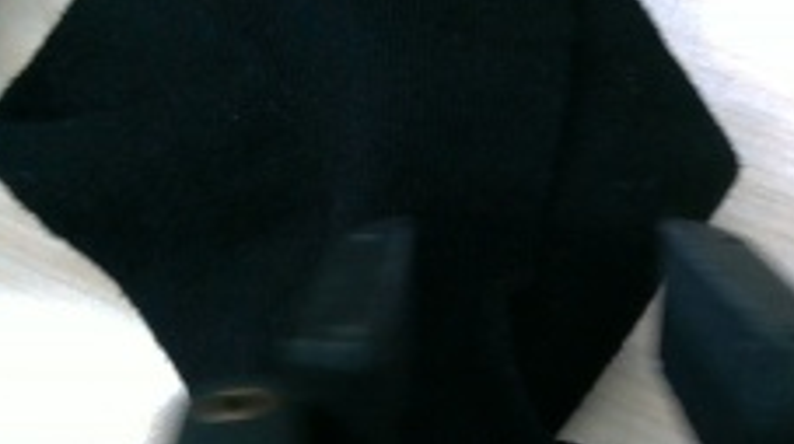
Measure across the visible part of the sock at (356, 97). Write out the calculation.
Real size ≈ 9.9 cm
Opposite edges: (5, 97), (564, 97)
Apparent size = 564 - 5 = 559 px
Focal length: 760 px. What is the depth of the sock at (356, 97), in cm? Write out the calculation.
Distance = focal length · real size / apparent size = 760 · 9.9 / 559 = 13.5 cm
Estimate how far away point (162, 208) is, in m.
0.135
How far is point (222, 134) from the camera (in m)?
0.136
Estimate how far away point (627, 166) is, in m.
0.131
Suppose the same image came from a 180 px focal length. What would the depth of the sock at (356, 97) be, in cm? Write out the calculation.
Distance = focal length · real size / apparent size = 180 · 9.9 / 559 = 3.2 cm
